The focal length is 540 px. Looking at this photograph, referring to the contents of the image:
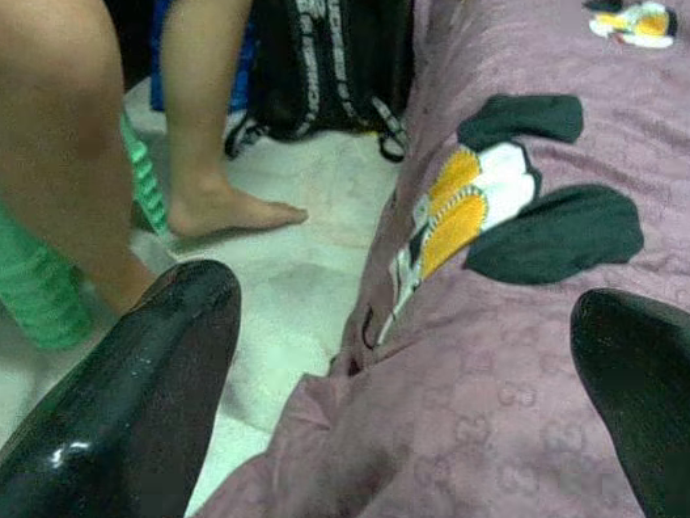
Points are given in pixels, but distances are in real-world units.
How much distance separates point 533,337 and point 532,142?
0.199 meters

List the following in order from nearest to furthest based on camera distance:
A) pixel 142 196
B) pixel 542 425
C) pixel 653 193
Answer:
1. pixel 542 425
2. pixel 653 193
3. pixel 142 196

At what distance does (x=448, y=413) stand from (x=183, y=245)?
79.3 cm

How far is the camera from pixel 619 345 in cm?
8.5

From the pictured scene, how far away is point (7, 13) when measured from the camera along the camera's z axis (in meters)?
0.381

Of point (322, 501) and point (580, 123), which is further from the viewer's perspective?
point (580, 123)

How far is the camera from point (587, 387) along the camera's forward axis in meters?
0.098

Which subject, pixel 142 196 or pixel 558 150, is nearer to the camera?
pixel 558 150

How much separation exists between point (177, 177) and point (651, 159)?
0.682 meters

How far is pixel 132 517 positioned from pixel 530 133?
400 millimetres

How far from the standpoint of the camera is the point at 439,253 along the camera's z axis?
0.361m

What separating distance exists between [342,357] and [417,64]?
68.5 centimetres

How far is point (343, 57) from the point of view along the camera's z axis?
108.4 cm

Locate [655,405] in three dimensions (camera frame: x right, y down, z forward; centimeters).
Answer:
(4.5, 2.1, 7.4)

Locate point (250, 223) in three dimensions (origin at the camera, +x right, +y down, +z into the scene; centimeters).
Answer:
(-16.2, -6.1, 92.2)

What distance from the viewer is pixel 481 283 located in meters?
0.291

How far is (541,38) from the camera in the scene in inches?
21.64

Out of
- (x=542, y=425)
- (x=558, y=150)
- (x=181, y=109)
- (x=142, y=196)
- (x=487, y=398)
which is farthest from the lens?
(x=142, y=196)

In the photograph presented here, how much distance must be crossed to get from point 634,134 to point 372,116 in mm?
838

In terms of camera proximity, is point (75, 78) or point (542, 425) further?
point (75, 78)

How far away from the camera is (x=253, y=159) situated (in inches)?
45.05

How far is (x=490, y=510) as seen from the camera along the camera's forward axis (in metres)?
0.190

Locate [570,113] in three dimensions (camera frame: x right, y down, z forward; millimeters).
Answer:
(175, -113, 403)
